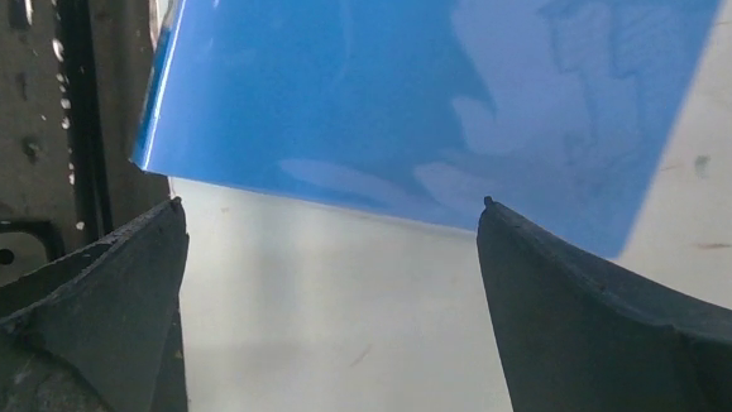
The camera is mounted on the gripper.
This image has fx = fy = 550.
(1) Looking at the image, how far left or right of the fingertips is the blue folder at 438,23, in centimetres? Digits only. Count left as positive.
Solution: -4.1
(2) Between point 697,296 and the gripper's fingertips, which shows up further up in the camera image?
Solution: the gripper's fingertips
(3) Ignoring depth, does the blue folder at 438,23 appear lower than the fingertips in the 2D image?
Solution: no
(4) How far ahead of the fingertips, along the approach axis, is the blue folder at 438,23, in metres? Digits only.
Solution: 0.091
